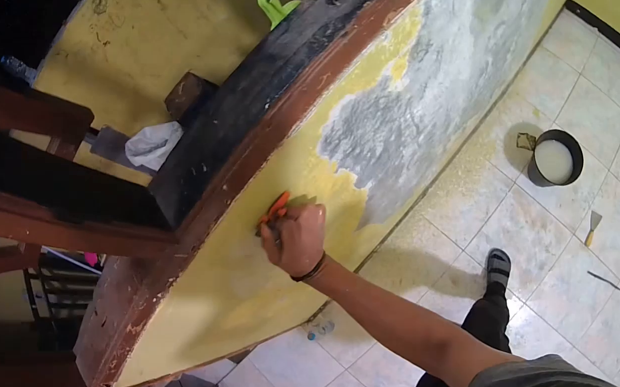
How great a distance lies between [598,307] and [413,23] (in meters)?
1.484

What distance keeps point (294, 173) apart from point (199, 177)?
0.132 m

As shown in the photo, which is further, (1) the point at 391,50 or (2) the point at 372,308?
(2) the point at 372,308

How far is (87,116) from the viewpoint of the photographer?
131.2 cm

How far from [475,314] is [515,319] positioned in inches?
25.20

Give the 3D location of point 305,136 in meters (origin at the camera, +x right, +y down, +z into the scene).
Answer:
(-0.005, -0.068, 0.361)

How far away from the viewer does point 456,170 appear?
4.126 feet

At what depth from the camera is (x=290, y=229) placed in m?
0.397

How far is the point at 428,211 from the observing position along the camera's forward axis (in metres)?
1.284

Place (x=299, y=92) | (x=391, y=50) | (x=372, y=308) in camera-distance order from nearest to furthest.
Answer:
1. (x=299, y=92)
2. (x=391, y=50)
3. (x=372, y=308)

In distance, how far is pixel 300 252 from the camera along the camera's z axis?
416mm

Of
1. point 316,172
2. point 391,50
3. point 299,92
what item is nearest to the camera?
point 299,92

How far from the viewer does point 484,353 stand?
0.273m

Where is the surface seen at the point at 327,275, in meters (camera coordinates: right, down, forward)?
(0.024, 0.122, 0.446)

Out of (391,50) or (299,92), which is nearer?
(299,92)

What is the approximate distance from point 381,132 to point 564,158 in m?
0.916

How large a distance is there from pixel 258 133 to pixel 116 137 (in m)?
1.622

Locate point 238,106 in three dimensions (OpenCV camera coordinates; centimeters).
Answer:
(-7.9, -9.2, 31.4)

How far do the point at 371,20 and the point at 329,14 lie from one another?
1.85 inches

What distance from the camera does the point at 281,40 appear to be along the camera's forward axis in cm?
31.6

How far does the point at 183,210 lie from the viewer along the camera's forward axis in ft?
1.043

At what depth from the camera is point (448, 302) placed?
3.894 ft
